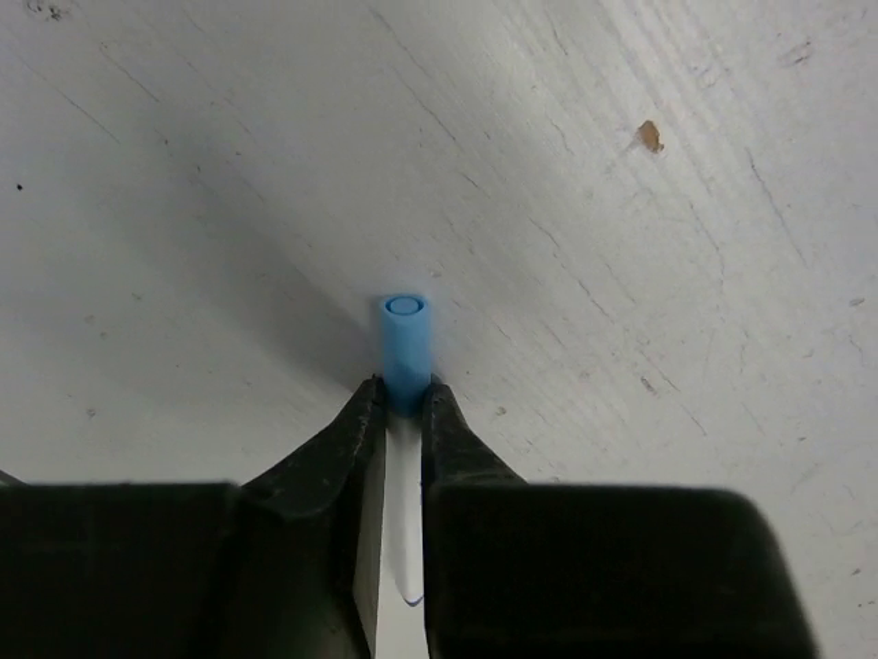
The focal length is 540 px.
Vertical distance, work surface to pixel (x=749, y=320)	0.00 m.
